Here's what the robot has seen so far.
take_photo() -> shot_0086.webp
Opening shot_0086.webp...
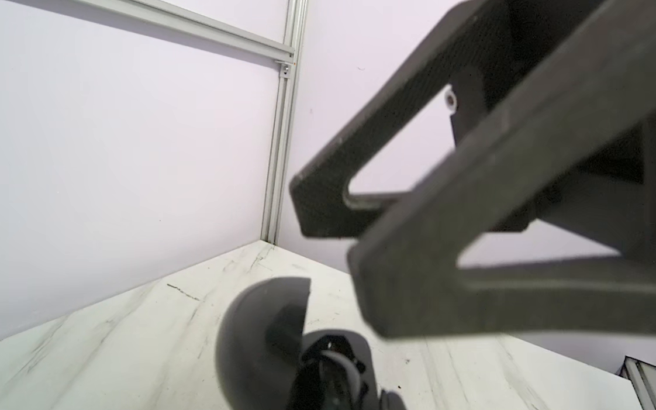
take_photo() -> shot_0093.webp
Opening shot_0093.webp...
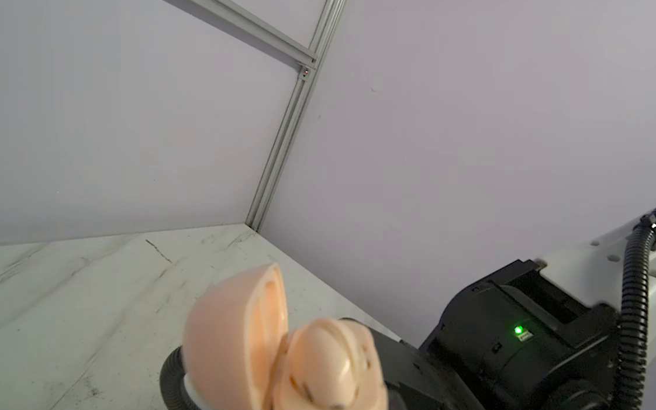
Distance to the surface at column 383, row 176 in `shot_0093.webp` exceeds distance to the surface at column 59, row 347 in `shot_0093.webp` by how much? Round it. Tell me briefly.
Looks like 17 in.
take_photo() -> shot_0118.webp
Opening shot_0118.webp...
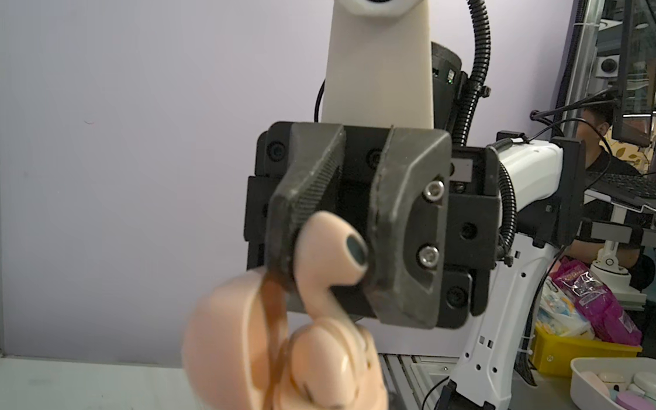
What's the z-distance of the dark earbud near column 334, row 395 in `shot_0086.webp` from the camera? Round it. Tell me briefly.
About 3 in.
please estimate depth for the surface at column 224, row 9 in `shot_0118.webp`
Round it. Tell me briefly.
About 26 in from the camera.
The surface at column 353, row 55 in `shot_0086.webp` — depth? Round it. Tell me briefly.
Roughly 32 in from the viewpoint.
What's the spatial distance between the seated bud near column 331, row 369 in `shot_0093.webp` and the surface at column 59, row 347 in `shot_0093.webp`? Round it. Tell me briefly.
approx 18 in
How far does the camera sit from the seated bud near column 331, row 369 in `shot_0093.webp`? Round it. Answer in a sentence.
The camera is 3 in from the seated bud near column 331, row 369 in `shot_0093.webp`.
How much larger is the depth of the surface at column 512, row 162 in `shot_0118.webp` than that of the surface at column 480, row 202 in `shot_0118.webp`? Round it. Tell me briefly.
Approximately 8 in.
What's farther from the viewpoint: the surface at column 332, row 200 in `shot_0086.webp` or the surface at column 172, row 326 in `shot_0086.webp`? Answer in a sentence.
It's the surface at column 172, row 326 in `shot_0086.webp`.
